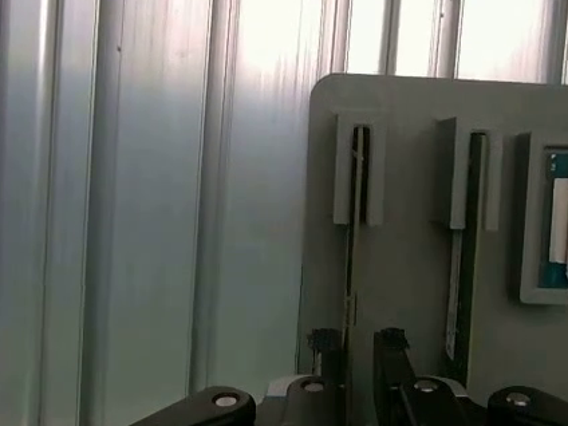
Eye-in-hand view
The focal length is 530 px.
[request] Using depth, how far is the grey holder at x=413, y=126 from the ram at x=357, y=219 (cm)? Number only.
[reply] 4.3
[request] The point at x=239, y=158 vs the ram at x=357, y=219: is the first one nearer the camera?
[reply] No
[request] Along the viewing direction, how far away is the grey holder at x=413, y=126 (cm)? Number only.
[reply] 17.9
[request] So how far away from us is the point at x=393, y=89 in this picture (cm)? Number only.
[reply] 17.9
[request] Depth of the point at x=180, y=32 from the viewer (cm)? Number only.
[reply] 18.9
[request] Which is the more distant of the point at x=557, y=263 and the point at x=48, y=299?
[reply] point at x=48, y=299
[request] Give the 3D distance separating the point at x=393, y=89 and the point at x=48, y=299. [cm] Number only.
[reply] 14.7
